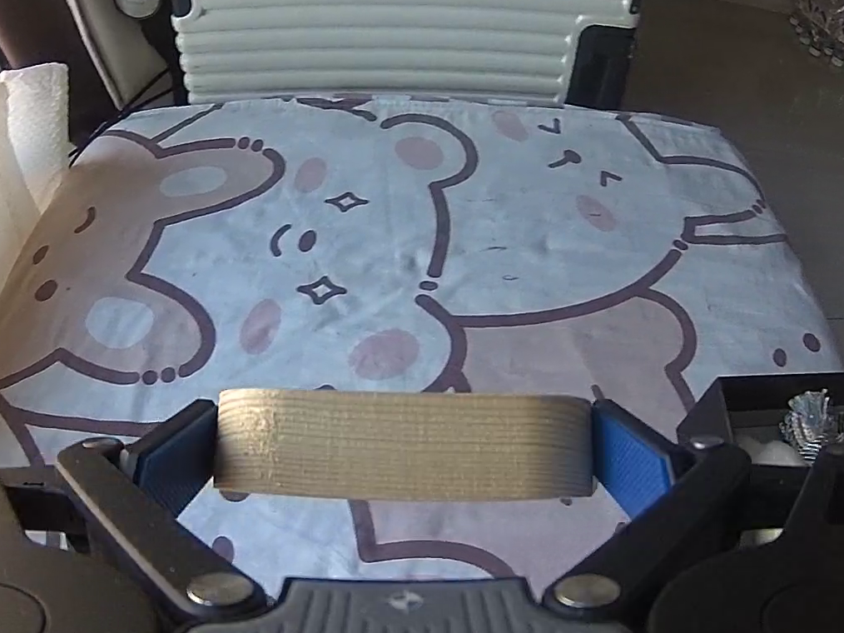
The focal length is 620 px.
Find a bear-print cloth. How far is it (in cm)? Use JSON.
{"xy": [403, 244], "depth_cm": 50.4}
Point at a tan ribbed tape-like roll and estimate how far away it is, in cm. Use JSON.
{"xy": [407, 447], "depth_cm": 11.7}
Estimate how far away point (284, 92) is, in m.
0.64
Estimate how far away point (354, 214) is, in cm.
52.8
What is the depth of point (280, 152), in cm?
58.4
